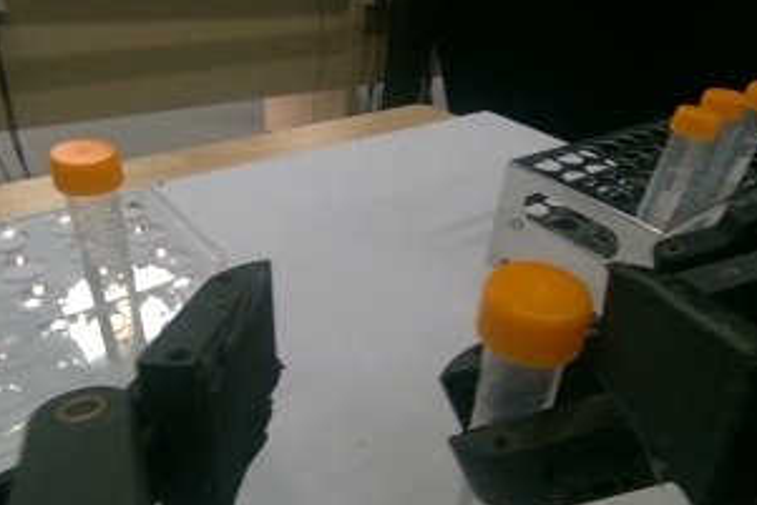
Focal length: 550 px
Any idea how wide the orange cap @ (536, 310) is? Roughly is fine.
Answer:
2 cm
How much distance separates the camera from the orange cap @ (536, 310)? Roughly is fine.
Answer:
10 cm
